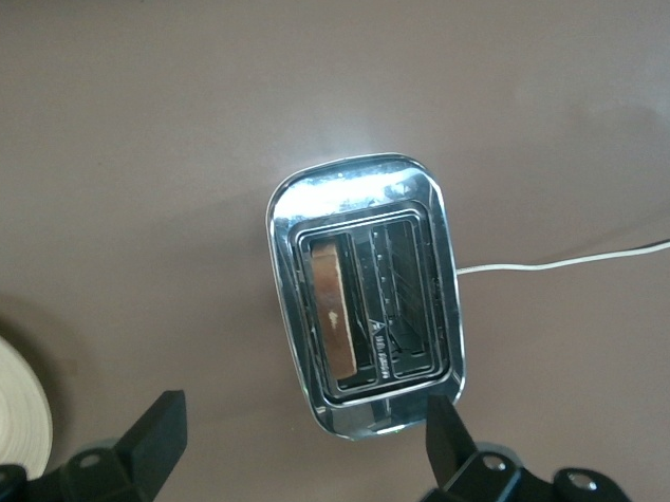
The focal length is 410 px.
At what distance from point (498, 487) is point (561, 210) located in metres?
0.538

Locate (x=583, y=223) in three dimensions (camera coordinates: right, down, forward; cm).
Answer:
(34.1, -3.7, 55.4)

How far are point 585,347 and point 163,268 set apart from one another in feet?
1.954

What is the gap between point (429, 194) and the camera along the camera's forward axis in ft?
1.124

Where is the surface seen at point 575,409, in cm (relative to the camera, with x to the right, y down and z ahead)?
(35.9, 23.7, 60.1)

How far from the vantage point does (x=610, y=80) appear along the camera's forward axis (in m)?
0.525

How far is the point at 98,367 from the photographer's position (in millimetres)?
523

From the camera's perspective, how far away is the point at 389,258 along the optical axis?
1.183ft

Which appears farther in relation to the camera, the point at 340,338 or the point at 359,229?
the point at 359,229

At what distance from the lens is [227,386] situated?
21.37 inches

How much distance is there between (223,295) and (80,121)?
10.35 inches

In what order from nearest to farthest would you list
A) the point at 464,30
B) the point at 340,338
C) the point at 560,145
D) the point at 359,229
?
1. the point at 340,338
2. the point at 359,229
3. the point at 464,30
4. the point at 560,145

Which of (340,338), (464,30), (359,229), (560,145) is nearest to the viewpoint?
(340,338)

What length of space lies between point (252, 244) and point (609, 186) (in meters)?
0.485

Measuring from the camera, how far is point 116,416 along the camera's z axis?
1.760 feet

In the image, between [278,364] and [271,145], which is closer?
[271,145]

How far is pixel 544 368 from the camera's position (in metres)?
0.585

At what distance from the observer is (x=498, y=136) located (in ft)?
1.717

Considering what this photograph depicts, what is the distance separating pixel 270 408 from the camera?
55.4cm

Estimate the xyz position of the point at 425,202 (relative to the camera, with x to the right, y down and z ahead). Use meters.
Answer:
(0.076, -0.041, 0.343)

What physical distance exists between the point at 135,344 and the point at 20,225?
0.640 ft

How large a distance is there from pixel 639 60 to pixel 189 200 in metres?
0.602

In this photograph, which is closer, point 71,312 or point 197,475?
point 71,312
